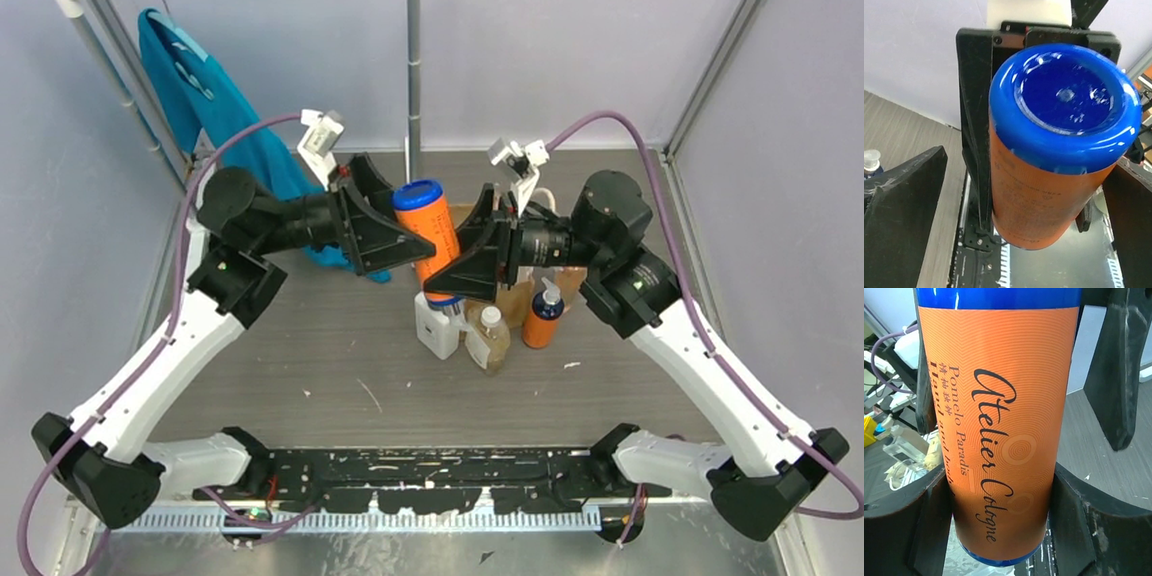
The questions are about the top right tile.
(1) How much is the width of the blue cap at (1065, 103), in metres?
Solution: Maybe 0.050 m.
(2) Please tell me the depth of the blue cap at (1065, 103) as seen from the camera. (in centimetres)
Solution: Its depth is about 9.3 cm.
